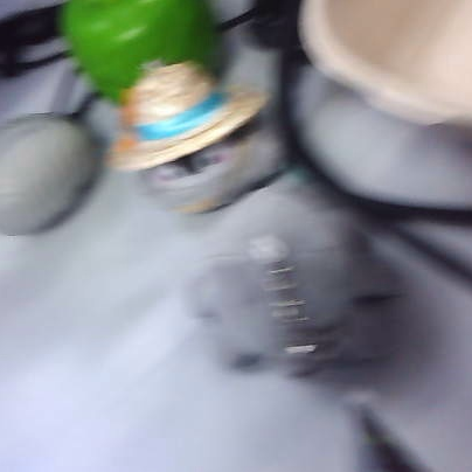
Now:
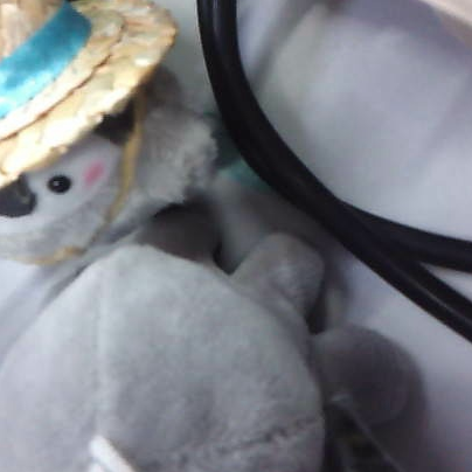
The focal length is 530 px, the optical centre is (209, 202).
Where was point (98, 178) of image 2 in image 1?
[231, 159]
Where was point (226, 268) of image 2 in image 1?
hidden
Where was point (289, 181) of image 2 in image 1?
[318, 174]
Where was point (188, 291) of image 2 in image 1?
[271, 195]
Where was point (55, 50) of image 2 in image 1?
[214, 102]
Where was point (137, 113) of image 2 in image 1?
[245, 133]
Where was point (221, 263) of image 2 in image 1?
hidden
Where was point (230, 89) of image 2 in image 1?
[289, 130]
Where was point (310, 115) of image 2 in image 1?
[332, 146]
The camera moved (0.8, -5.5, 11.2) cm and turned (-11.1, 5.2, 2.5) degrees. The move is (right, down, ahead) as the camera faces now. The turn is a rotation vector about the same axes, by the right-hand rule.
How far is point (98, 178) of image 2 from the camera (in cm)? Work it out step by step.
In image 1: (231, 159)
Lens distortion: small
With the camera's turn undone = (231, 159) rotated by (11.1, -5.2, -2.5) degrees = (178, 53)
Shift in y = 53 - 178 = -125 px
Pixels from centre = 53 - 202 = -149 px
Depth = (focal length * move down - pixels from centre * move ahead) / shift = (530 * (-5.5) - (-149) * 11.2) / (-125) = (-2915 - (-1668.8)) / (-125) = -1246.2 / (-125) = 10.0 cm
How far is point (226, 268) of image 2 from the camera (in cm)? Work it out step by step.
In image 1: hidden, so can't triangulate
Depth by eye ~ 13.3 cm
